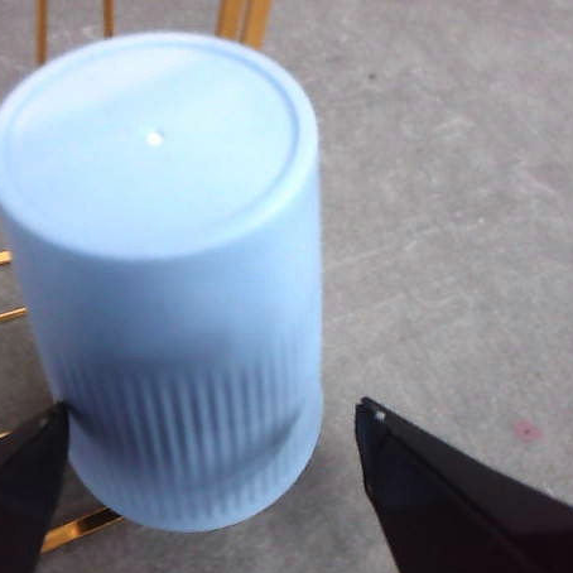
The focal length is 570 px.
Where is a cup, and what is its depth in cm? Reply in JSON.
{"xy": [168, 253], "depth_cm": 8.5}
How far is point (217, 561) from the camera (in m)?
0.199
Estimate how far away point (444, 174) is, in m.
0.354
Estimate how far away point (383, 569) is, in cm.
20.5
